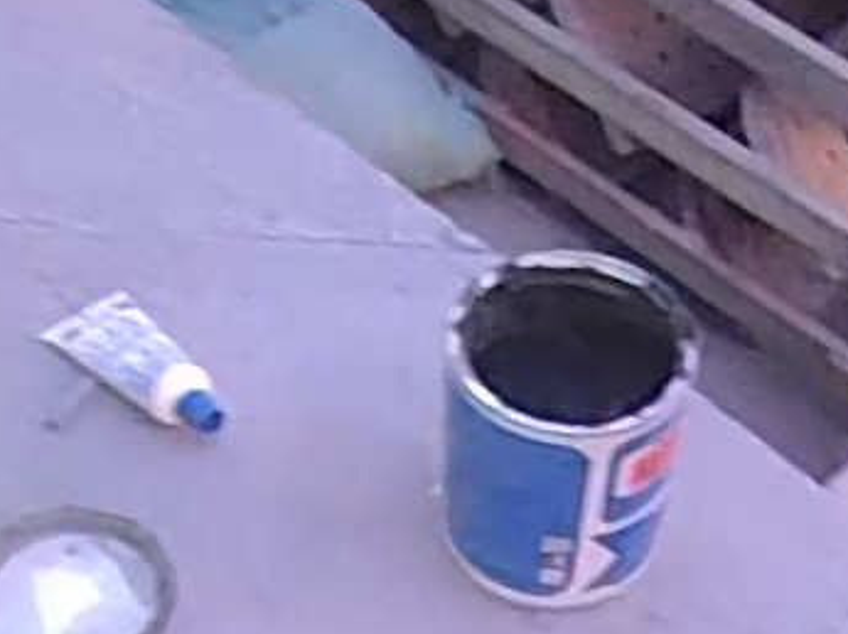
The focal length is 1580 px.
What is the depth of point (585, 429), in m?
0.64
